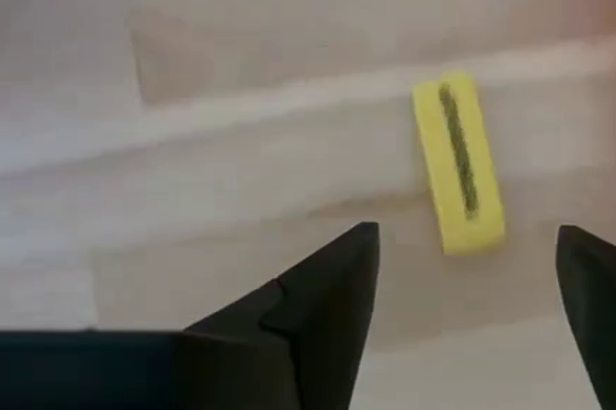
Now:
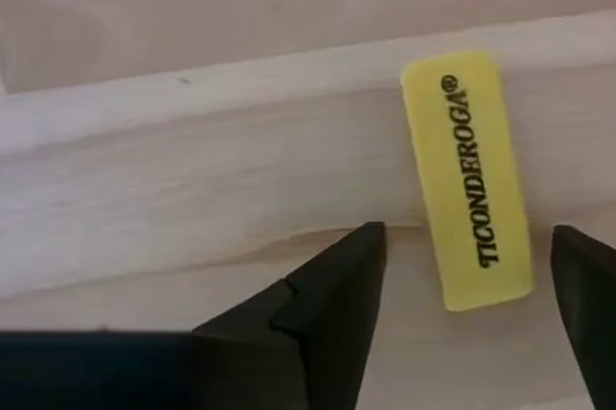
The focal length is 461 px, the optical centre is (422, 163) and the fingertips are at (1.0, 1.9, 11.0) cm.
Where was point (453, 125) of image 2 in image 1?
[447, 124]
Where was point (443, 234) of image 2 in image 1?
[441, 199]
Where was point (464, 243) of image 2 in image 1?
[456, 206]
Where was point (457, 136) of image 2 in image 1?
[450, 131]
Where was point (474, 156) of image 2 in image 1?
[462, 144]
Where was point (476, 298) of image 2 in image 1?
[465, 245]
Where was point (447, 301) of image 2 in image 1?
[445, 248]
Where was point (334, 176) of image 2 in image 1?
[365, 160]
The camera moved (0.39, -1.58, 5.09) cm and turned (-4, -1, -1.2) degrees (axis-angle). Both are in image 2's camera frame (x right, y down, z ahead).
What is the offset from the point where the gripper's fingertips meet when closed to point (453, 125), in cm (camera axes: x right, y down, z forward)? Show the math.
Same point in image 1: (447, 124)
Lens distortion: small
Without the rotation = (447, 124) rotated by (4, 1, 1.2) degrees = (456, 92)
Shift in y = 92 - 125 = -33 px
Pixels from centre = 92 - 163 = -71 px
Depth = (focal length * move down - pixels from centre * move ahead) / shift = (461 * (-1.58) - (-71) * 5.09) / (-33) = (-728.38 - (-361.39)) / (-33) = -366.99 / (-33) = 11.1 cm
Right of the camera = (x - centre x) * depth / focal length = (453 - 422) * 11.1 / 461 = 0.7 cm
Down from the camera = (y - centre y) * depth / focal length = (125 - 163) * 11.1 / 461 = -0.9 cm
From the fingertips = (right, down, depth) - fingertips = (0.7, -0.9, 11.1) - (1.0, 1.9, 11.0) = (-0.3, -2.8, 0.1) cm
Between the fingers? no
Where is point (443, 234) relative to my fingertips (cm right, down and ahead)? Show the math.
Same point in image 1: (441, 199)
Lens distortion: small
Without the rotation = (441, 199) rotated by (4, 1, 1.2) degrees = (449, 167)
Shift in y = 167 - 234 = -67 px
Pixels from centre = 167 - 163 = 4 px
Depth = (focal length * move down - pixels from centre * move ahead) / shift = (461 * (-1.58) - 4 * 5.09) / (-67) = (-728.38 - 20.36) / (-67) = -748.74 / (-67) = 11.2 cm
Right of the camera = (x - centre x) * depth / focal length = (443 - 422) * 11.2 / 461 = 0.5 cm
Down from the camera = (y - centre y) * depth / focal length = (234 - 163) * 11.2 / 461 = 1.7 cm
From the fingertips = (right, down, depth) - fingertips = (0.5, 1.7, 11.2) - (1.0, 1.9, 11.0) = (-0.5, -0.2, 0.2) cm
Between the fingers? yes
